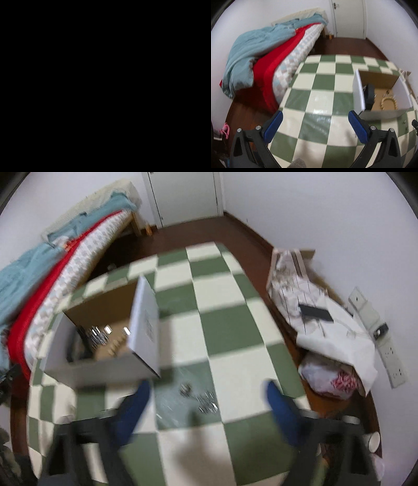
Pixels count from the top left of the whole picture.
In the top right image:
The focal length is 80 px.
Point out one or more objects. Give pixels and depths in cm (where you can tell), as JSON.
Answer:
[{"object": "beaded bracelet", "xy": [389, 103]}, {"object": "open cardboard box", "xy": [357, 90], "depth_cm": 17.0}, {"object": "checkered table", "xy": [322, 82], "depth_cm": 28.0}, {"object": "bed", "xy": [273, 43], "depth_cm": 47.5}]

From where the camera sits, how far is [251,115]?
741 mm

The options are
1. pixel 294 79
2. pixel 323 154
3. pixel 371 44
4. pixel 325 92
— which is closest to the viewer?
pixel 323 154

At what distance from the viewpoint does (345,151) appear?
0.438ft

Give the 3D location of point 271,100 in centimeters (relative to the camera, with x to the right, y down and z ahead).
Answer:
(-22.0, 6.4, 35.7)

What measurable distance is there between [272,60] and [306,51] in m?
0.26

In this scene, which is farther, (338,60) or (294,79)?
(338,60)

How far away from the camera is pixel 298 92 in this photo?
27.0 centimetres

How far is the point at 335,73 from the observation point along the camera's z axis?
0.976ft

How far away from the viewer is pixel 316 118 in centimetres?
20.3

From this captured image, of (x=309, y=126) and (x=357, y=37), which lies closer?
(x=309, y=126)

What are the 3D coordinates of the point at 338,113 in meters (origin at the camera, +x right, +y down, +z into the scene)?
(0.064, 0.070, 0.202)

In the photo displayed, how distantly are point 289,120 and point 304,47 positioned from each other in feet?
1.67

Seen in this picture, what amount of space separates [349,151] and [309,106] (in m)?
0.17

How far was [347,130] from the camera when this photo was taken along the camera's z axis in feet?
0.55

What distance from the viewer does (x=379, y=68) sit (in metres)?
0.28

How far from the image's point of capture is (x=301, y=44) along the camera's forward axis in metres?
0.54

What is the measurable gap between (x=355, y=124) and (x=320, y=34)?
2358 millimetres
